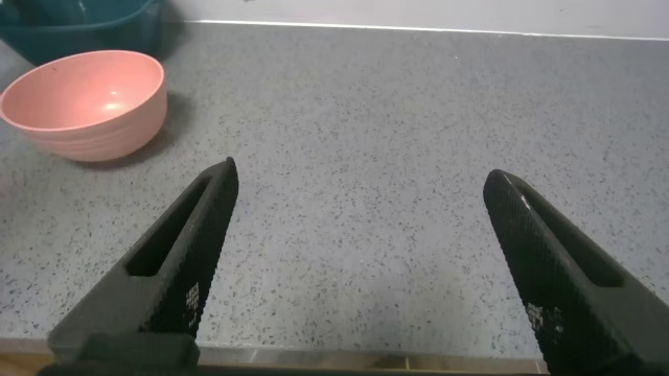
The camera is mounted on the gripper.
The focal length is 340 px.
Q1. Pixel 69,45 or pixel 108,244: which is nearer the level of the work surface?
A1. pixel 108,244

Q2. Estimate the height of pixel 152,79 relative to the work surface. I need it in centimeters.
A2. 5.4 cm

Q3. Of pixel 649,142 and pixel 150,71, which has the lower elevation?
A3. pixel 649,142

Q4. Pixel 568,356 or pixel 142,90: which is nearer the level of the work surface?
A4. pixel 142,90

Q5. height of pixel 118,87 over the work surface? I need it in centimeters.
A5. 3.8 cm

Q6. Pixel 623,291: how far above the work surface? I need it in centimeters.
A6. 17.9 cm

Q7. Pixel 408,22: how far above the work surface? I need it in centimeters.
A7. 1.6 cm

